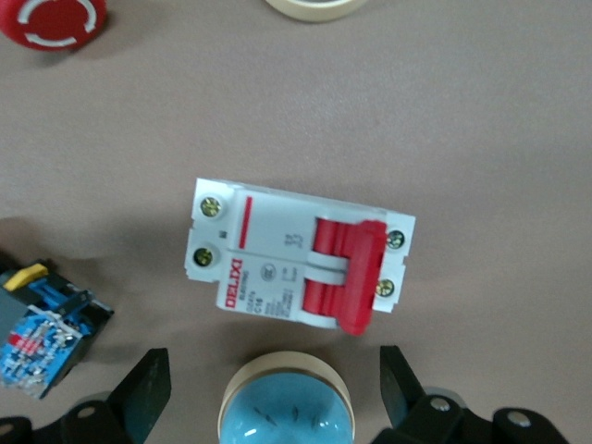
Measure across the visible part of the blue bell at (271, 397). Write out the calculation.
Physical size ≈ 5.8 cm
Endpoints: (223, 397), (349, 397)
Apparent size = 349 - 223 = 126 px
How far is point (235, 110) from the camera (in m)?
0.159
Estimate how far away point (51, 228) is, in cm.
16.4
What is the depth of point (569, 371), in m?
0.177
